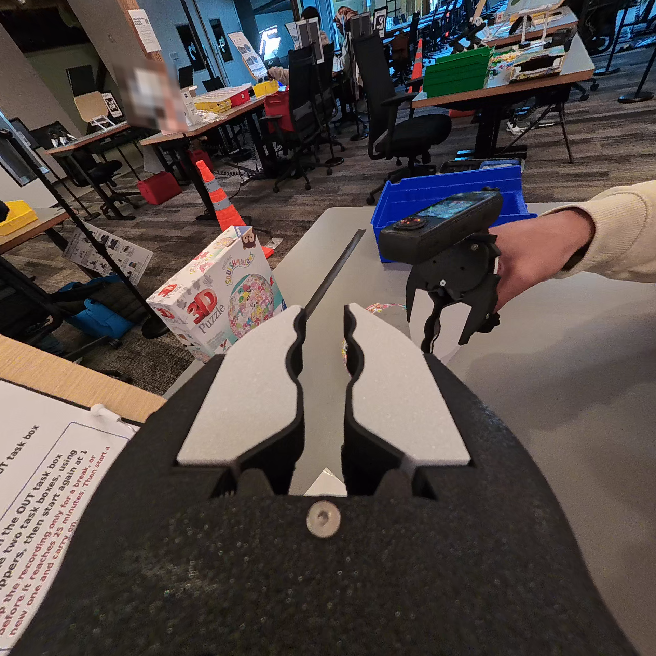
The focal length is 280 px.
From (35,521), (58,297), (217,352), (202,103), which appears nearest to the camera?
(35,521)

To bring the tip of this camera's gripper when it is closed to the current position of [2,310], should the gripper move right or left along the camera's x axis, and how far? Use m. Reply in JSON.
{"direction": "left", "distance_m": 1.327}

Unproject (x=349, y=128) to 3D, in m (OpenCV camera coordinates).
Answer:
(0.320, -3.044, 4.195)

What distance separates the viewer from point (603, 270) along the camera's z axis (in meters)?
0.28

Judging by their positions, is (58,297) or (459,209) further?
(58,297)

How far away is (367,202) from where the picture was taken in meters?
2.38

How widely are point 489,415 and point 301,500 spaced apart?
5.3 centimetres

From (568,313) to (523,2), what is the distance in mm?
2561

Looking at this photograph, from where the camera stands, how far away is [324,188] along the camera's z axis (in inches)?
112.28

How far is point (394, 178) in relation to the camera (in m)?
2.38

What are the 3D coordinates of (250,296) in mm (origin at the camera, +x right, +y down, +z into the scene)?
(-132, -54, 467)

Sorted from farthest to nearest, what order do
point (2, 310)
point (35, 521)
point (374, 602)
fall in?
point (2, 310)
point (35, 521)
point (374, 602)

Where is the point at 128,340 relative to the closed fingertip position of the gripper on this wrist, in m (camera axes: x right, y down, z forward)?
(-1.301, 0.093, 1.655)

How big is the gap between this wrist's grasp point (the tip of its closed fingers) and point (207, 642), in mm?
119

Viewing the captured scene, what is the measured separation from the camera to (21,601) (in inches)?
6.74

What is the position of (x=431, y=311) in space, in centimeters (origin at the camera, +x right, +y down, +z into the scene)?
(10.9, -1.7, 29.0)

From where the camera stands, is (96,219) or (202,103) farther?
(96,219)

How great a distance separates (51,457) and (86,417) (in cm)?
3.6

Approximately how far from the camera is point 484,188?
0.58 meters

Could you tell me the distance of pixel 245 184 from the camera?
3498mm

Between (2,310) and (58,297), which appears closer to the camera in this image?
(2,310)

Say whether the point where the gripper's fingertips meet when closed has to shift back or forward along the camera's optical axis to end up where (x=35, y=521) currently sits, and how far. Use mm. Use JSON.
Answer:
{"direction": "forward", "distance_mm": 47}

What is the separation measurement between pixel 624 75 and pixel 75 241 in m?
5.66

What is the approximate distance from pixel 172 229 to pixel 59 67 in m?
5.09

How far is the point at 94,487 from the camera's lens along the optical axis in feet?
0.72

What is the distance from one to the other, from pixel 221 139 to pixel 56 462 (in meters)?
5.44

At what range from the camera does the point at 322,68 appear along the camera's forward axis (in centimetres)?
286.5
